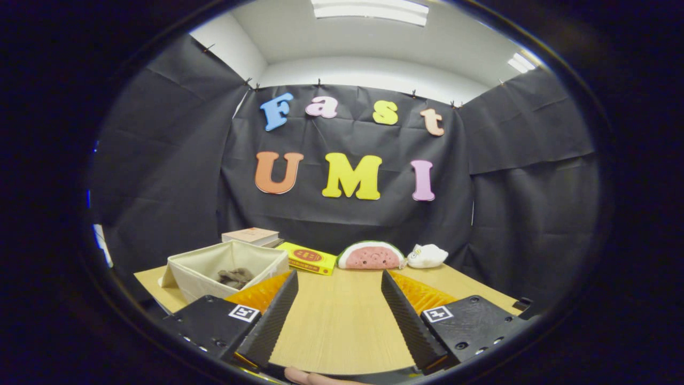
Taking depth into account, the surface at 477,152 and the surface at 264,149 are 163.9 cm apart.
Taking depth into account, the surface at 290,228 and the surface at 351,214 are 38.7 cm apart.
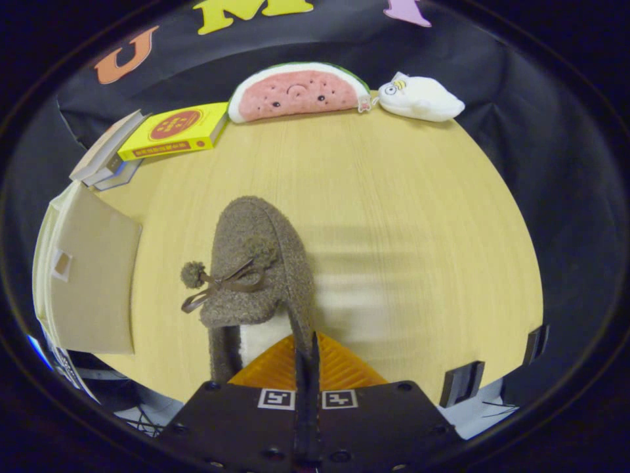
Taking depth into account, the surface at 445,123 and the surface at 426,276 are 49.2 cm apart.
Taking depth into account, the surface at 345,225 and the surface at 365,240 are 3.3 cm apart.
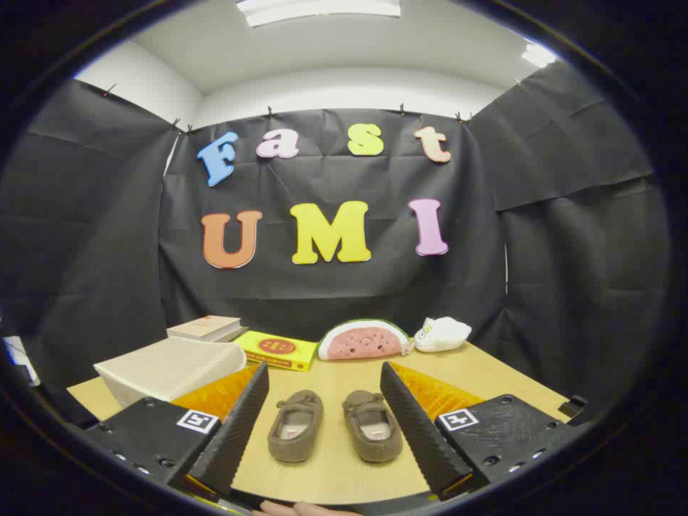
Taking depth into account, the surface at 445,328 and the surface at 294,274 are 68.3 cm apart.
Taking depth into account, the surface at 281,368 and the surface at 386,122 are 149.2 cm apart.
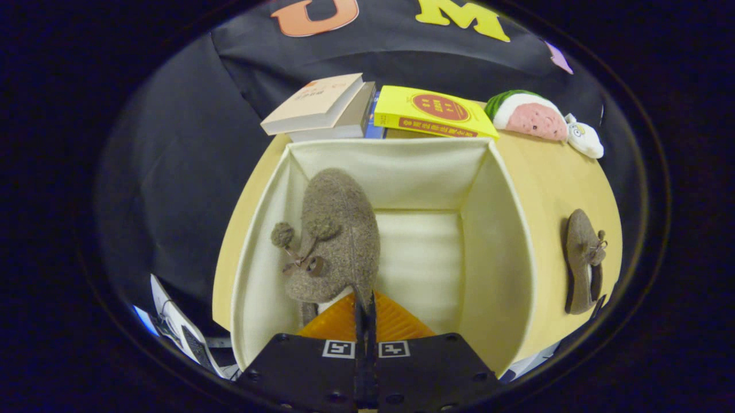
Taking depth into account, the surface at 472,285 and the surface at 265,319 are 20.4 cm apart.
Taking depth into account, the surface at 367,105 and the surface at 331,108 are 10.5 cm apart.
